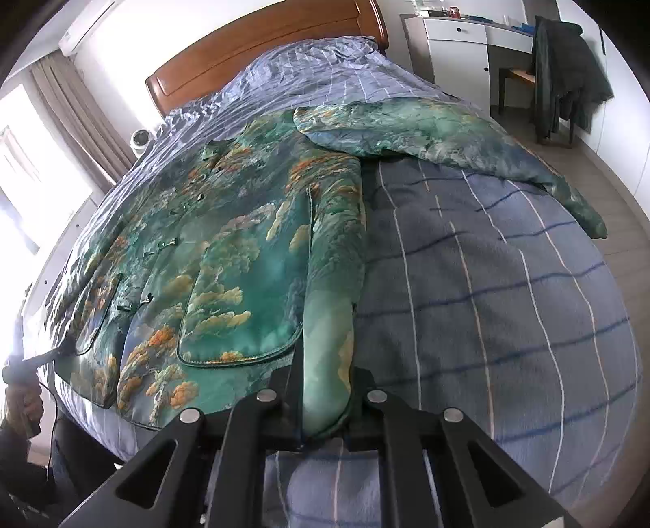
Q: Estimate depth: pixel column 137, row 357. Give it in mm.
A: 173
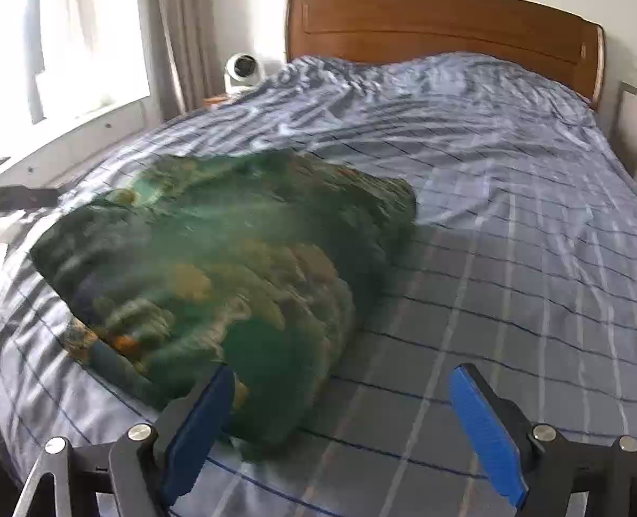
Q: Estimate depth: pixel column 245, row 30. Give it in mm.
A: 1998
